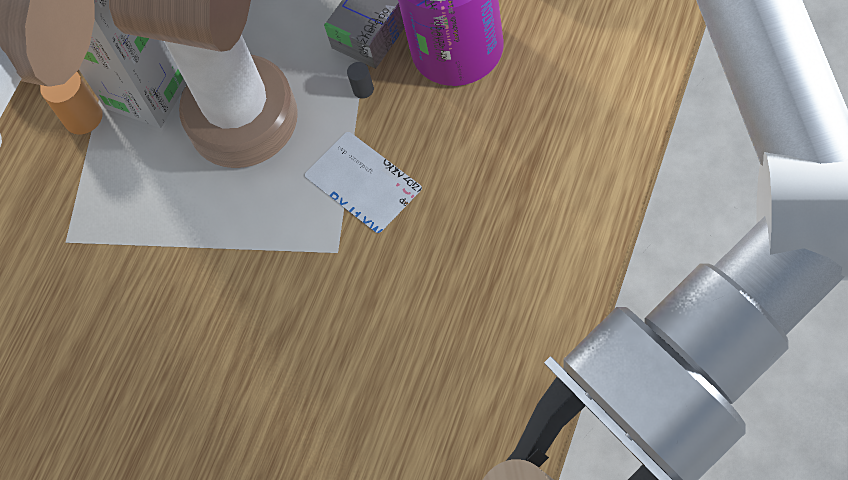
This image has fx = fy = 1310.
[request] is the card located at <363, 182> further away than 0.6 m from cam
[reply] Yep
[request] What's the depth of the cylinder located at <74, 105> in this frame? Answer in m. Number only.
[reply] 1.09
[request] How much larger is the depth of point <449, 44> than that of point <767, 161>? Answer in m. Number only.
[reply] 0.31
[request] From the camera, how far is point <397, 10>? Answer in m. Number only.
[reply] 1.10
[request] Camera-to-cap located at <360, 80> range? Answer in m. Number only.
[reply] 1.08
